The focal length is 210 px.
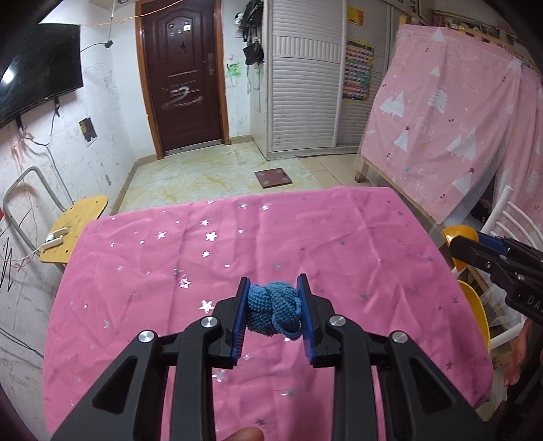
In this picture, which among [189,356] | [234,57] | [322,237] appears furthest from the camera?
[234,57]

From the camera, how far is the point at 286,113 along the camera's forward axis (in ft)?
5.451

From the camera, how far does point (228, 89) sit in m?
1.837

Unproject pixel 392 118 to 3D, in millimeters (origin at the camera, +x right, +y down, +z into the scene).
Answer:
(846, -805, 1144)

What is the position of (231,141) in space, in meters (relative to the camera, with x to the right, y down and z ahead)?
(-0.489, -1.073, 2.295)

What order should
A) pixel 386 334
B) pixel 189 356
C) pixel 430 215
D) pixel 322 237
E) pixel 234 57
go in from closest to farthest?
1. pixel 189 356
2. pixel 386 334
3. pixel 322 237
4. pixel 430 215
5. pixel 234 57

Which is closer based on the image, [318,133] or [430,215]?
[430,215]

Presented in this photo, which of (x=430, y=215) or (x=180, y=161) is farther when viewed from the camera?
(x=180, y=161)

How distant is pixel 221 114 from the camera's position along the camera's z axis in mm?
2024

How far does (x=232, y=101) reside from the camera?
6.422 ft

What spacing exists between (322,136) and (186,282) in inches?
82.23

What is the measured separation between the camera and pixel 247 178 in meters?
1.742

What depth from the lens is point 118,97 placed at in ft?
4.589

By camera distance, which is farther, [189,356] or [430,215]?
[430,215]

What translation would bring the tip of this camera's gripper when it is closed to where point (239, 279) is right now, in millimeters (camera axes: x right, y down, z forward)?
(-35, 16, 85)

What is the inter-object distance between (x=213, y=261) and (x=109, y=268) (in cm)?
15.2

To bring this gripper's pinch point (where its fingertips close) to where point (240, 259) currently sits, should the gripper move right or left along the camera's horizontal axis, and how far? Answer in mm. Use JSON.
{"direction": "left", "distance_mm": 36}

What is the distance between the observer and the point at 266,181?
1.697 metres

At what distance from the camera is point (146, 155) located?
6.641 ft

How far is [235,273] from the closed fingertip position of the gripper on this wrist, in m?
0.099

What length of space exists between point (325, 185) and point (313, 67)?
1.091 metres

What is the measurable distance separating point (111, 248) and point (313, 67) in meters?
1.943

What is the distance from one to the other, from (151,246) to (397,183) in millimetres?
1507

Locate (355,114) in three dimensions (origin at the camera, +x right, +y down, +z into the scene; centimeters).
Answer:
(89.1, -126.3, 186.1)

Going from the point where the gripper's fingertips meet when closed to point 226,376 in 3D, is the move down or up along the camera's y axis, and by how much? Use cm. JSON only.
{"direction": "down", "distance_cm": 8.9}

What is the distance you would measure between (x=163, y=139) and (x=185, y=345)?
2566 millimetres

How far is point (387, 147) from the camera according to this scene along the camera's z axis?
125.5 centimetres
